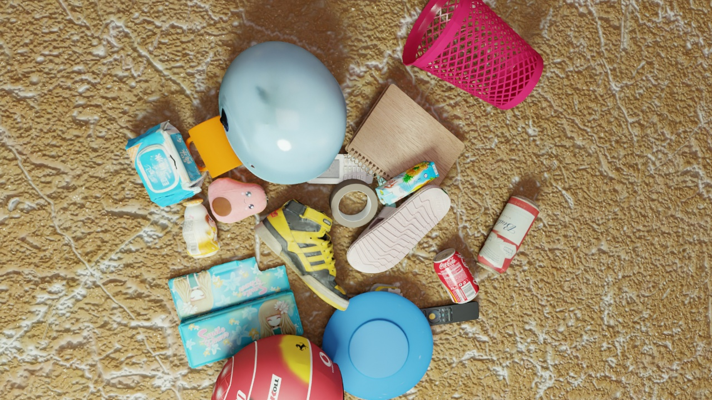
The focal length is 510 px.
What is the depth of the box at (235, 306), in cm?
100.0
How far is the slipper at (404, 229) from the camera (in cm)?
103.1
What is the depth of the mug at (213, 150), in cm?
95.2
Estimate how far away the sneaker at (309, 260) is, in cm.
99.1
